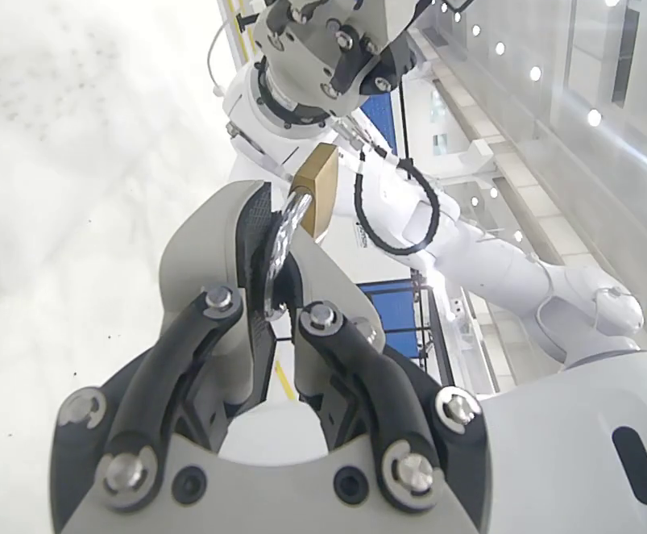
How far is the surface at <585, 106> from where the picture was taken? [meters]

Around 6.712 m.

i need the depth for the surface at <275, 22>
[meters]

Around 0.182 m.

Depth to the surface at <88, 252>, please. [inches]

Around 10.5 in.

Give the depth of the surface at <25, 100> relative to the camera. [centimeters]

Around 20.6 cm.

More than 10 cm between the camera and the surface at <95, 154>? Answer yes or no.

Yes.

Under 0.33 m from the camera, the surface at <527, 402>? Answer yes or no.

No.

